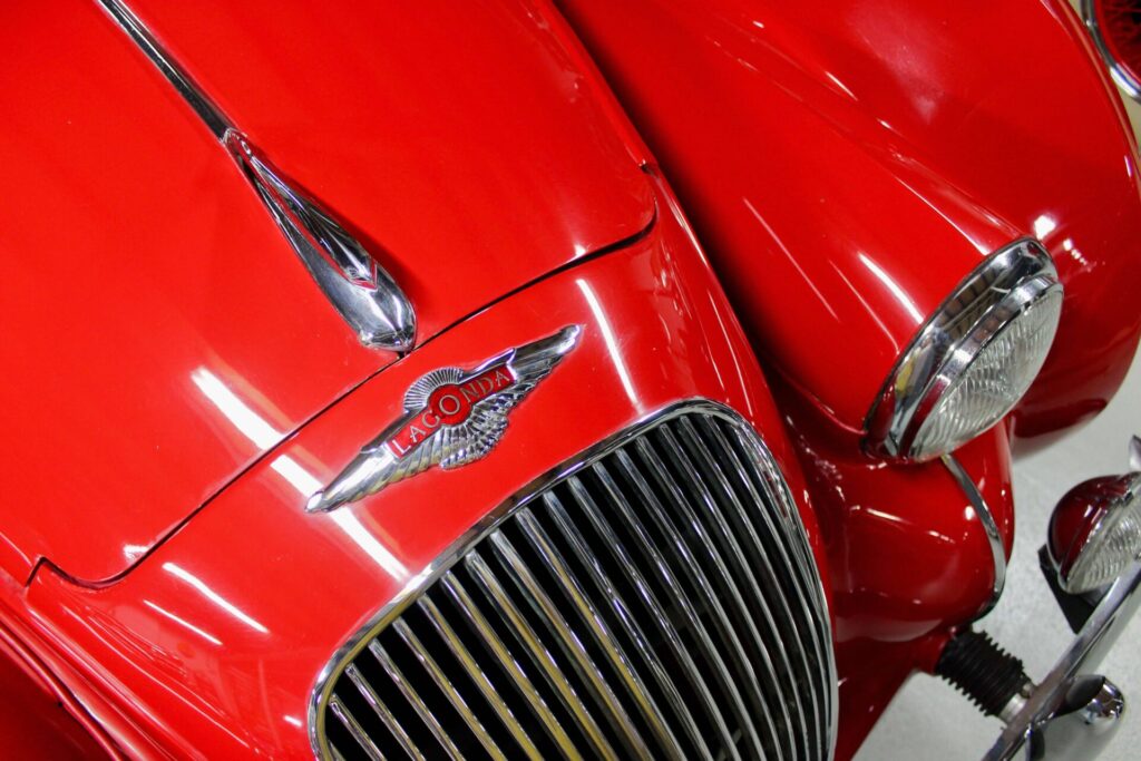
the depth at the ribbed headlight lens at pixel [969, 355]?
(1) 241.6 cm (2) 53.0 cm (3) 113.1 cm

3

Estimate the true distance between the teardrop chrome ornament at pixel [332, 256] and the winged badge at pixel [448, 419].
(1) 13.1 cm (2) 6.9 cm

1

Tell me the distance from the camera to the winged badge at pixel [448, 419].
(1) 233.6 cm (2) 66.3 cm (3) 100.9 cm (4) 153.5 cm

3

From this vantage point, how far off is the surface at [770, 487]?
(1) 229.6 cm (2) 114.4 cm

2

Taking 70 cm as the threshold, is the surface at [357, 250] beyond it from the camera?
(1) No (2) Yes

2

